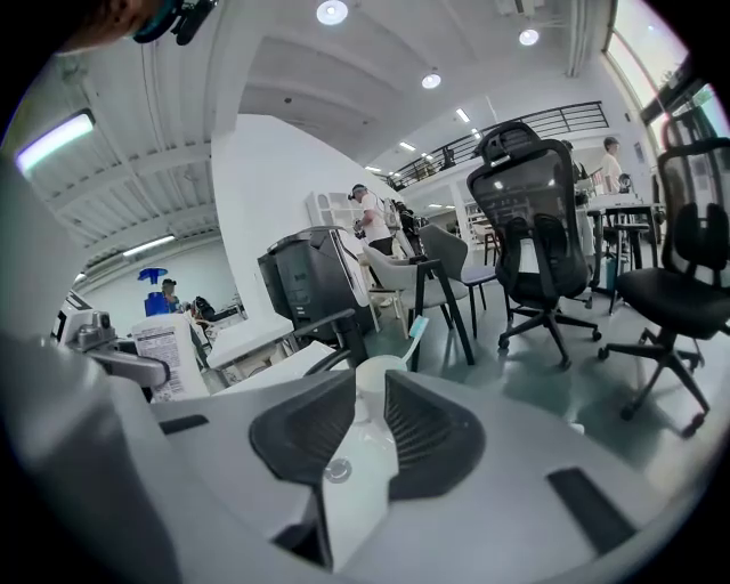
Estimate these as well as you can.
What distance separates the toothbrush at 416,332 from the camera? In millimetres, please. 230
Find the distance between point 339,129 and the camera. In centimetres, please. 447.0
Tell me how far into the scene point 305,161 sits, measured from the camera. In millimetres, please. 2501
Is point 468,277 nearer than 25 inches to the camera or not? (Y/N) N
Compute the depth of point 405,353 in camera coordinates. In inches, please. 45.1
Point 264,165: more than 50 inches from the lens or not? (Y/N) Y
